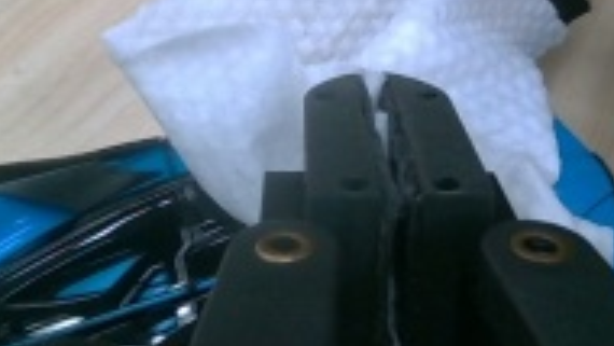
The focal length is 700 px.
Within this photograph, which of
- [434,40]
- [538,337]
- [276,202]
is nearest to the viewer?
[538,337]

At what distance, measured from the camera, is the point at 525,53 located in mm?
120

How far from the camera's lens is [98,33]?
15.9 centimetres

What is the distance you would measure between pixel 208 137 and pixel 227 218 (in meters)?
0.012

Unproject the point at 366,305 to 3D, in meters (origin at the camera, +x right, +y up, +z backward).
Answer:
(0.006, -0.014, -0.078)

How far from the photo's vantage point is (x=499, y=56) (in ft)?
0.355

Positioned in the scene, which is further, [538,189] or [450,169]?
[538,189]

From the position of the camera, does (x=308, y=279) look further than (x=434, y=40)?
No

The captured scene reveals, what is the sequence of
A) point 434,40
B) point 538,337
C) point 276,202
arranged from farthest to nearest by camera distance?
point 434,40 → point 276,202 → point 538,337

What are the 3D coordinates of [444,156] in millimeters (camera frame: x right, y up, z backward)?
(15, 2, -79)

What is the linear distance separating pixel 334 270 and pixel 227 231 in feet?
0.124

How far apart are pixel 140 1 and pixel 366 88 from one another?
91mm

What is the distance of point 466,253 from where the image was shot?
0.246ft

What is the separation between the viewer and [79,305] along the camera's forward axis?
0.343 feet

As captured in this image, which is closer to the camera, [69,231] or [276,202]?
[276,202]

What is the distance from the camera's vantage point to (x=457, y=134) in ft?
0.270

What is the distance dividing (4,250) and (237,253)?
0.056 metres

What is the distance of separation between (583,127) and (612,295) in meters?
0.119

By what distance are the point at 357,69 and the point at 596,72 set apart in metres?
0.107

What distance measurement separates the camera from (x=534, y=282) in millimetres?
65

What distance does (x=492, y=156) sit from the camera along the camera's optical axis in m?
0.100

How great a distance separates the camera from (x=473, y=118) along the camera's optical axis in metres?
0.102

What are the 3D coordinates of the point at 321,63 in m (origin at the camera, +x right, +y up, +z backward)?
(0.002, 0.016, -0.103)
